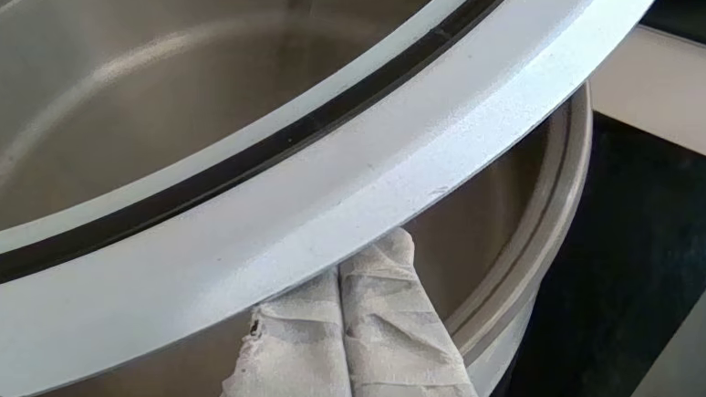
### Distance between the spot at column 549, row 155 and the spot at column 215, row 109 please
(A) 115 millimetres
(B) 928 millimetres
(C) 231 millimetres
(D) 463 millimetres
(C) 231 millimetres

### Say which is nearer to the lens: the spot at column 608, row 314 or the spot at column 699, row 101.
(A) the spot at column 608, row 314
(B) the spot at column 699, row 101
(A) the spot at column 608, row 314

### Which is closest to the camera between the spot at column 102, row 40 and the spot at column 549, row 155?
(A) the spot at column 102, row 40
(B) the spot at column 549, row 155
(B) the spot at column 549, row 155

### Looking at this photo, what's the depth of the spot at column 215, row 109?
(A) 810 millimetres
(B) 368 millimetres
(B) 368 millimetres

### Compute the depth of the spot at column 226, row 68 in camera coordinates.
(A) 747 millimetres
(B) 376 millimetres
(B) 376 millimetres

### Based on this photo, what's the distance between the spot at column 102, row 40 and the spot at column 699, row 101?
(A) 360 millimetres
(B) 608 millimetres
(A) 360 millimetres

